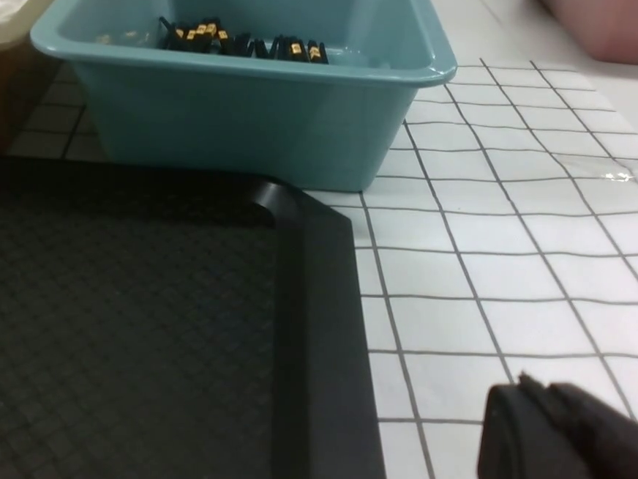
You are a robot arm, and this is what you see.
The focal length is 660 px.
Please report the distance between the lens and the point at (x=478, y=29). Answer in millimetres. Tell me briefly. From the viewpoint of this photo, the point at (x=478, y=29) is 683mm away.
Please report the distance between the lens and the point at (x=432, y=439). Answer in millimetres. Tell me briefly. From the viewpoint of this photo, the point at (x=432, y=439) is 275mm away.
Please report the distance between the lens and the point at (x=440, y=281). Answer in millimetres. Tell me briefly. From the viewpoint of this photo, the point at (x=440, y=281) is 358mm away.
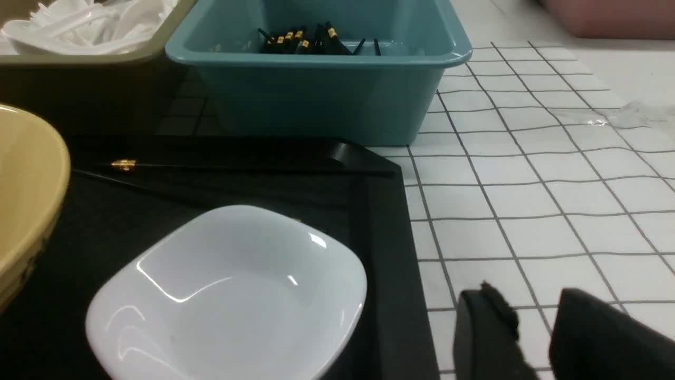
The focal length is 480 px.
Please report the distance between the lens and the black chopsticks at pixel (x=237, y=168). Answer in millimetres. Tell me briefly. From the viewpoint of this photo, the black chopsticks at pixel (x=237, y=168) is 381mm away.
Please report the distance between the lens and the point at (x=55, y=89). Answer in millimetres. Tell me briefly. From the viewpoint of this photo, the point at (x=55, y=89) is 358mm away.
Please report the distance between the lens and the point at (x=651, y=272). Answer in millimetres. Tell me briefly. From the viewpoint of this photo, the point at (x=651, y=272) is 304mm away.
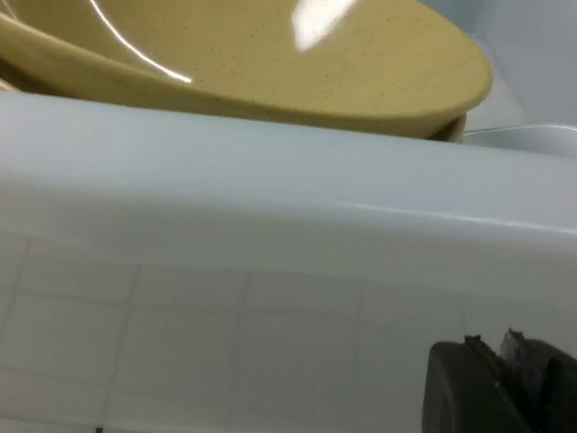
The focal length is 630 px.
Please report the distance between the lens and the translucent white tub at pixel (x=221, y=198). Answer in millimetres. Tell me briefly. From the viewpoint of this photo, the translucent white tub at pixel (x=221, y=198) is 107mm away.
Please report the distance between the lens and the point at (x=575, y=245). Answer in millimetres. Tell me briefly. From the viewpoint of this photo, the point at (x=575, y=245) is 112mm away.
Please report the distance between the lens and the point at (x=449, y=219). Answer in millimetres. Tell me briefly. From the viewpoint of this photo, the point at (x=449, y=219) is 111mm away.
